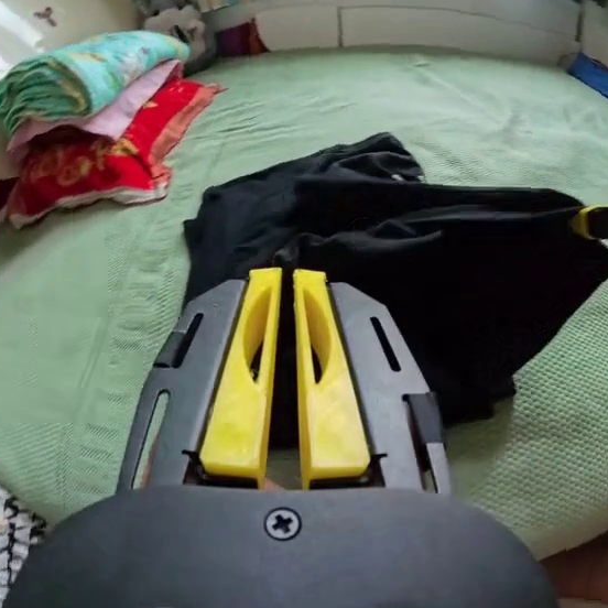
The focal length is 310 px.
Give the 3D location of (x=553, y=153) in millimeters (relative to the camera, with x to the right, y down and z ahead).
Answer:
(550, -318, 498)

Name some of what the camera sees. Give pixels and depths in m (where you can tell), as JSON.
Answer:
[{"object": "green bed", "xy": [460, 106], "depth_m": 0.662}, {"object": "black t-shirt", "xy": [440, 260]}]

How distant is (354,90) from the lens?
2.475 feet

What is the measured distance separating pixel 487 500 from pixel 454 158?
53.0 centimetres

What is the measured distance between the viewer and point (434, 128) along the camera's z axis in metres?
0.574

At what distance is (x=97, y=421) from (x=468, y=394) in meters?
0.378

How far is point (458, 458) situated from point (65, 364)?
0.458 m

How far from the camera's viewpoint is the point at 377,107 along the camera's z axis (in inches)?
26.05

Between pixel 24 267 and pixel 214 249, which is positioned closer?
pixel 214 249

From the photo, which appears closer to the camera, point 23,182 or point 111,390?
point 111,390

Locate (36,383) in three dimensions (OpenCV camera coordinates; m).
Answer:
(-0.344, 0.108, 0.302)

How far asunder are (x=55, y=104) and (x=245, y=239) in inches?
22.20

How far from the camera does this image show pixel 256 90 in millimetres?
842

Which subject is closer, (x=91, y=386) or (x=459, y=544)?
(x=459, y=544)

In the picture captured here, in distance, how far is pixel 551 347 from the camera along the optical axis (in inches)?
11.48

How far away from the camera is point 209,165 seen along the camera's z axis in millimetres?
569

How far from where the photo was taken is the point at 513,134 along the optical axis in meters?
0.552

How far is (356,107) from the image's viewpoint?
26.55 inches
